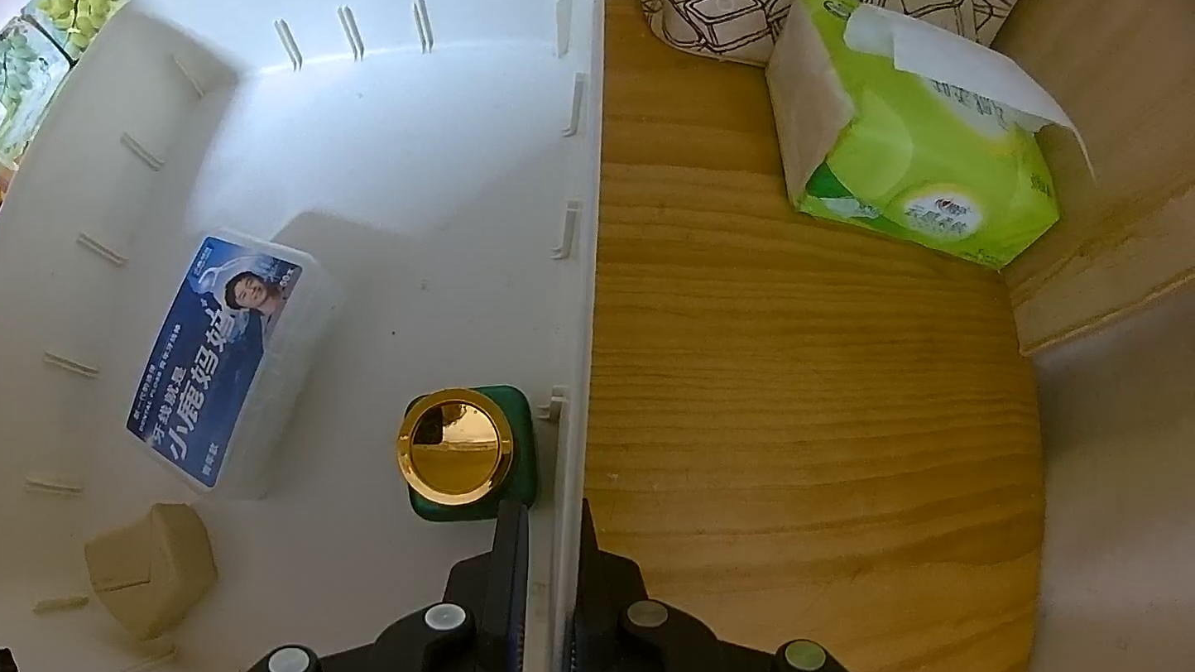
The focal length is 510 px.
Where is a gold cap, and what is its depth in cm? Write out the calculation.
Position in the image: (463, 452)
Opposite edges: (449, 390), (460, 505)
Apparent size = sqrt((460 - 449)^2 + (505 - 390)^2) = 116 px
Physical size ≈ 3.1 cm
Depth = focal length * physical size / apparent size = 510 * 3.1 / 116 = 13.6 cm
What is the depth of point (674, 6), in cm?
19.3
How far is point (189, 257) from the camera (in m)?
0.20
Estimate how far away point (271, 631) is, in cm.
15.9
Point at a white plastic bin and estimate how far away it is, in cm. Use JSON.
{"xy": [410, 129], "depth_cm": 20.3}
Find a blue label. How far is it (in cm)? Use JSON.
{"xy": [227, 362], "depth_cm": 14.7}
